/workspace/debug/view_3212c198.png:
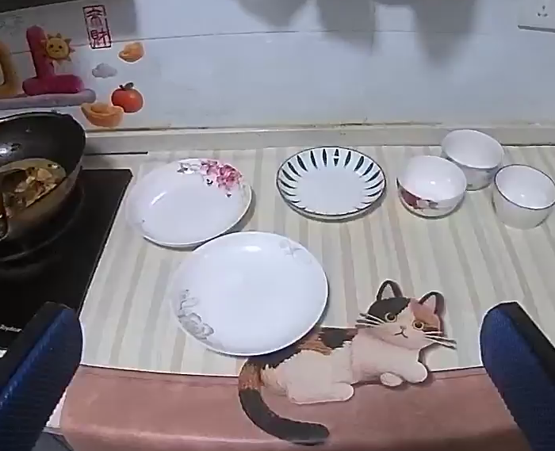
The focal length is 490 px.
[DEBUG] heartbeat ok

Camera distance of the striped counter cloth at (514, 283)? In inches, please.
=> 25.5 inches.
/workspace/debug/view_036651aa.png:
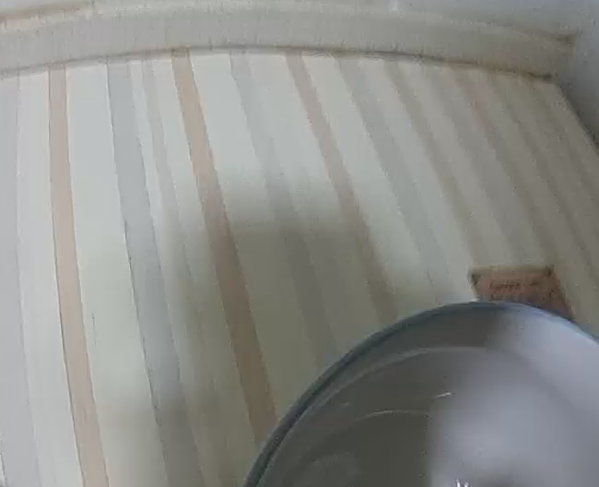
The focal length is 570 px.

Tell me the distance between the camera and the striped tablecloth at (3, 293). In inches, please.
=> 10.4 inches.
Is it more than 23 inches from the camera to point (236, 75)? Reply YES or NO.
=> NO.
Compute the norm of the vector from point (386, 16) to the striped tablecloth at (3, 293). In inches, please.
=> 12.7 inches.
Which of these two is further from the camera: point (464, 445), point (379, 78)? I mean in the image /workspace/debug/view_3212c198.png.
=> Point (379, 78).
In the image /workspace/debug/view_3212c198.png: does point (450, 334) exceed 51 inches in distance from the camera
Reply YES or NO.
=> NO.
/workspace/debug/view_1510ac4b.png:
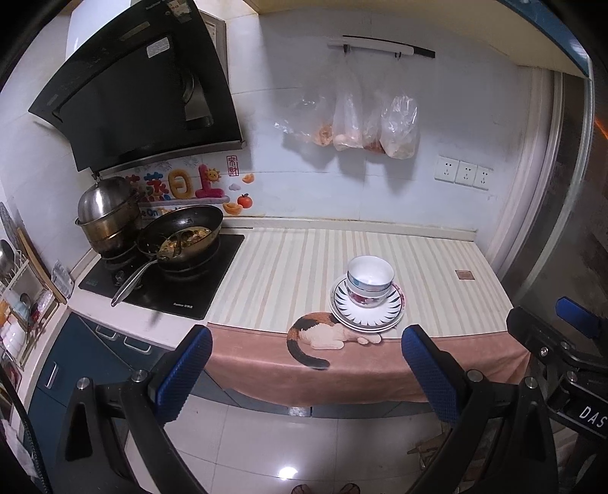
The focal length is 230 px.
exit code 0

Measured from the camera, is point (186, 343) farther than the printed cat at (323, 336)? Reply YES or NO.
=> NO.
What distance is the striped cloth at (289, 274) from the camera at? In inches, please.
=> 27.8 inches.
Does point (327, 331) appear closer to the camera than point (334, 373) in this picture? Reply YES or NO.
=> NO.
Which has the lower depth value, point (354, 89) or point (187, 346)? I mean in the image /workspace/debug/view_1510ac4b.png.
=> Point (187, 346).
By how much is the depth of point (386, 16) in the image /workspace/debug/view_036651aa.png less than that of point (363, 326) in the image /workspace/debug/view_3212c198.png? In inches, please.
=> 8.4 inches.
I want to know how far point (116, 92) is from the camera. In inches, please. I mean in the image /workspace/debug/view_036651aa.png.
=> 14.0 inches.
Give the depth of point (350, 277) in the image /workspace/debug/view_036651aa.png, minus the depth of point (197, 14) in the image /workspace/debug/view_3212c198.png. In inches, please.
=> -15.9 inches.
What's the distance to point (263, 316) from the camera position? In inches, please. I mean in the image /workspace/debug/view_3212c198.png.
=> 25.0 inches.
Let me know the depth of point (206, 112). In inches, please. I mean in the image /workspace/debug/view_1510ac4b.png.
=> 21.8 inches.
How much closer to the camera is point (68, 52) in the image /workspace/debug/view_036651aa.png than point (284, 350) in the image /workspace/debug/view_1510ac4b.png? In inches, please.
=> 6.3 inches.
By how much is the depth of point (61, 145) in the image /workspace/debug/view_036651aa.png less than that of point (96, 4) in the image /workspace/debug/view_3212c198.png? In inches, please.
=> 15.1 inches.
